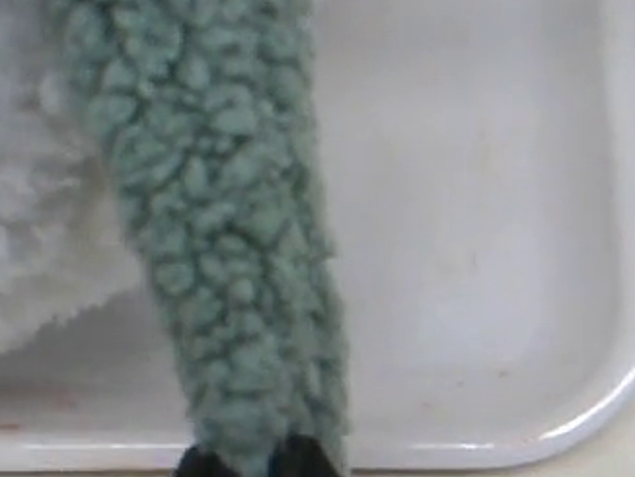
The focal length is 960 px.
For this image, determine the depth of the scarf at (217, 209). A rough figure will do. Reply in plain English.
Looks like 0.11 metres.
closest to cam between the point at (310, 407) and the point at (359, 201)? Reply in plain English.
Closer: the point at (310, 407)
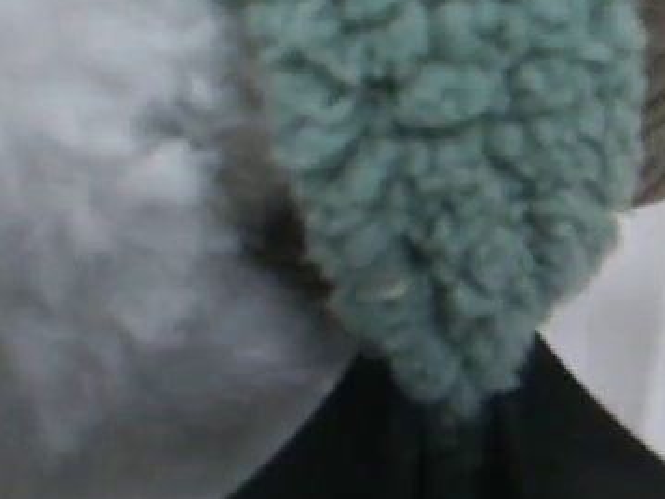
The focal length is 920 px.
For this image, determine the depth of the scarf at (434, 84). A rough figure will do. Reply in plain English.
Looks like 0.08 metres.
